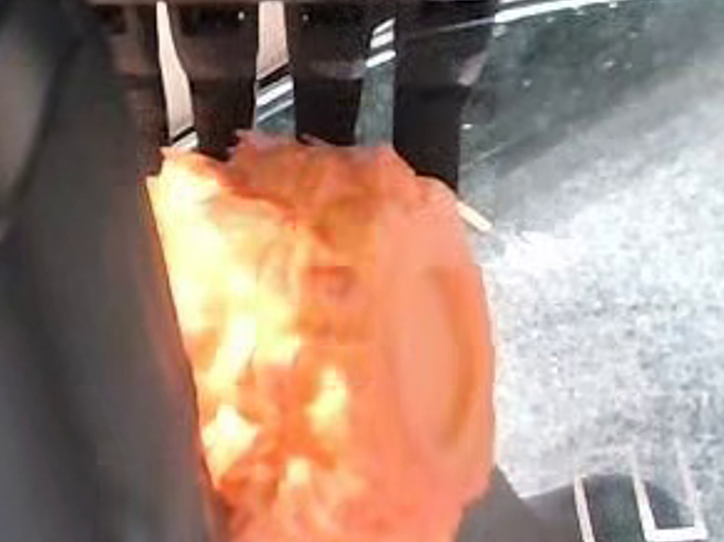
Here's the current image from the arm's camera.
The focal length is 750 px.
(1) What's the z-distance of the point at (165, 284) from the camera in m?
Solution: 0.070
(2) Which sits closer to the camera, the point at (180, 299) or the point at (705, 538), in this frame?
Solution: point at (180, 299)
(3) farther from camera: the point at (60, 421) or the point at (605, 359)?
Solution: point at (605, 359)
(4) Find the distance between the point at (115, 239) and the camera. Give it in m.
Solution: 0.060
(5) Say the depth of the point at (675, 341). Give it in m.
Solution: 0.171
